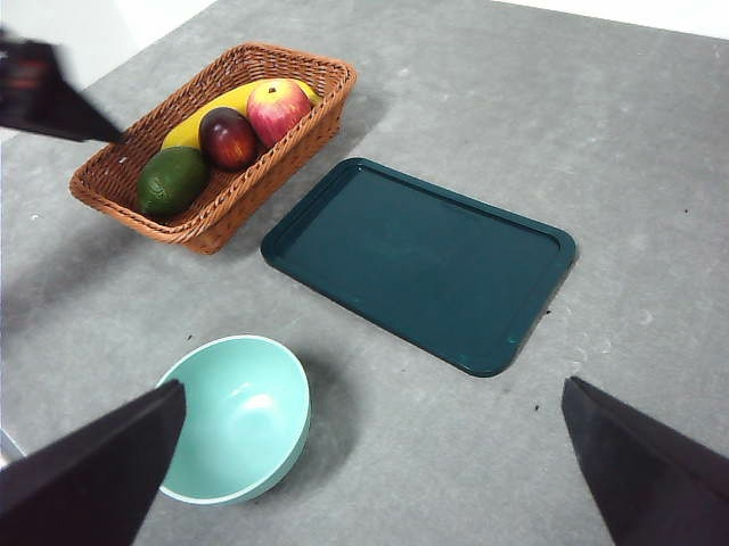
Would a person carrying the dark green tray at column 457, row 273 over to the teal bowl at column 244, row 432 have to move it toward the right or the left side of the photo?
Left
Considering only the vertical axis of the image, is the dark green tray at column 457, row 273 down or up from the teal bowl at column 244, row 432?
Up
